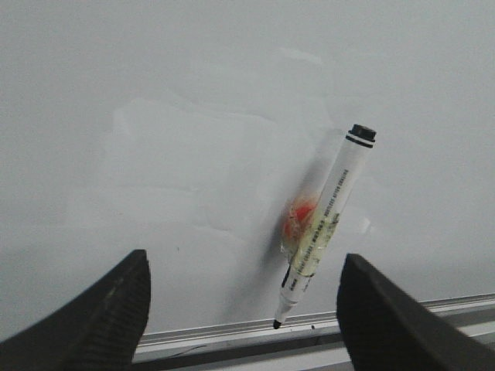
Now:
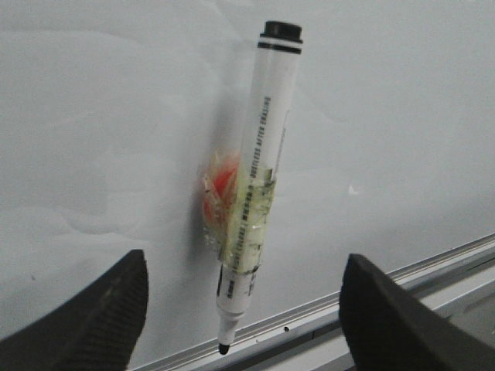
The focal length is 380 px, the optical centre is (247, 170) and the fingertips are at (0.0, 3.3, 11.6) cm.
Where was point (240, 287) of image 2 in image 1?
[300, 285]
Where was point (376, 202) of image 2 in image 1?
[397, 247]
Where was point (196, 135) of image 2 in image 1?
[292, 181]
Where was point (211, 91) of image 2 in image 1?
[308, 156]
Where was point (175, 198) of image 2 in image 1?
[267, 217]
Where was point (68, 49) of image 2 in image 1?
[237, 123]
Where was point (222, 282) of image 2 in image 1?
[288, 279]
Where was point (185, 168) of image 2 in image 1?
[279, 199]
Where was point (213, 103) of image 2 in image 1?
[308, 163]
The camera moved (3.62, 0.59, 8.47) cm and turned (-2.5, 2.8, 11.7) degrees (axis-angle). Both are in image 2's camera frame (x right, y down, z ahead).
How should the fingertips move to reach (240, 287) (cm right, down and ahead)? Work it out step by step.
In image 1: (300, 285)
Lens distortion: small
Without the rotation = (300, 285) rotated by (2.5, -2.8, -11.7) degrees = (301, 256)
Disparity in x = 301 − 240 = 61 px
Pixels from centre = 301 − 247 = 54 px
Depth = (focal length × move right − pixels from centre × move ahead) / disparity = (380 × 3.62 − 54 × 8.47) / 61 = (1375.6 − 457.38) / 61 = 918.22 / 61 = 15.1 cm
Right of the camera = (x − centre x) × depth / focal length = (240 − 247) × 15.1 / 380 = -0.3 cm
Down from the camera = (y − centre y) × depth / focal length = (287 − 170) × 15.1 / 380 = 4.6 cm
Offset = (right, down, depth) − fingertips = (-0.3, 4.6, 15.1) − (0.0, 3.3, 11.6) = (-0.3, 1.3, 3.5) cm
Between the fingers? no
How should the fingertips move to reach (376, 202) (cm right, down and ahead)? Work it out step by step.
In image 1: (397, 247)
Lens distortion: small, but there's too little parallax to triangulate reliably
Estimated depth ≈ 22.4 cm
Right of the camera = (x − centre x) × depth / focal length = (376 − 247) × 22.4 / 380 = 7.6 cm
Down from the camera = (y − centre y) × depth / focal length = (202 − 170) × 22.4 / 380 = 1.9 cm
Offset = (right, down, depth) − fingertips = (7.6, 1.9, 22.4) − (0.0, 3.3, 11.6) = (7.6, -1.4, 10.8) cm
Between the fingers? no
